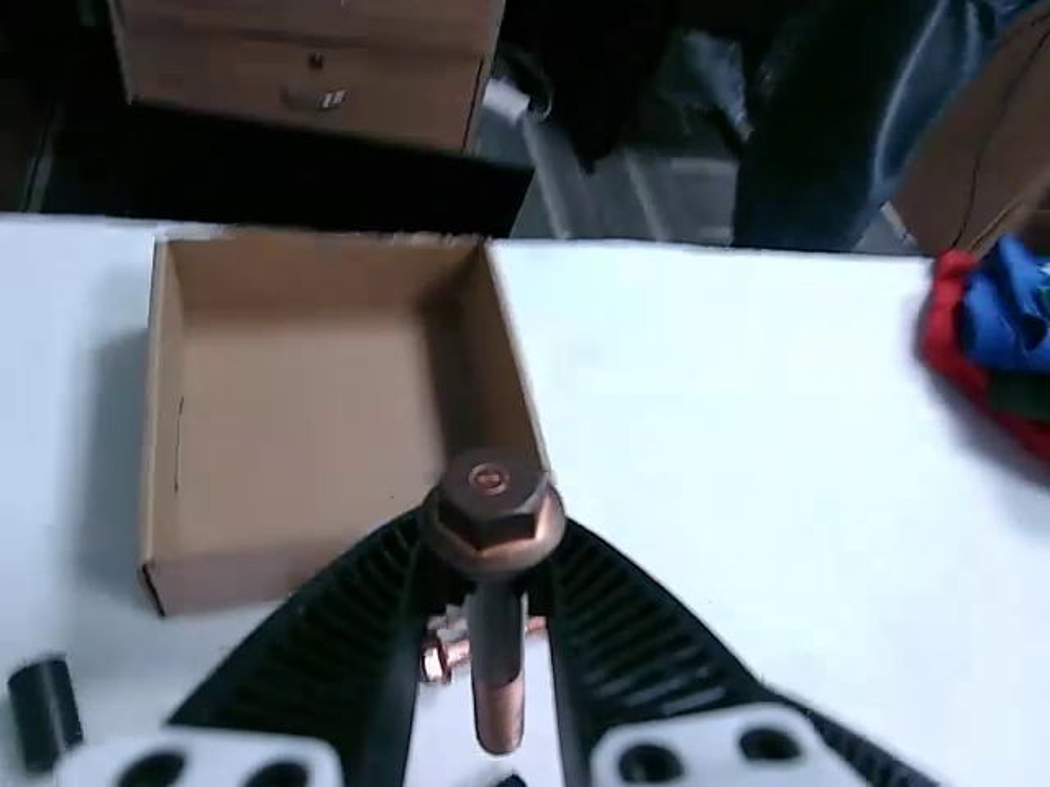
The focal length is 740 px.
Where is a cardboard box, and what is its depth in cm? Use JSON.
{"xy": [325, 368], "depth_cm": 39.3}
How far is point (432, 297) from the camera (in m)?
0.419
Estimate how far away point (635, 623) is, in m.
0.095
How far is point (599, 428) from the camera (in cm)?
40.9
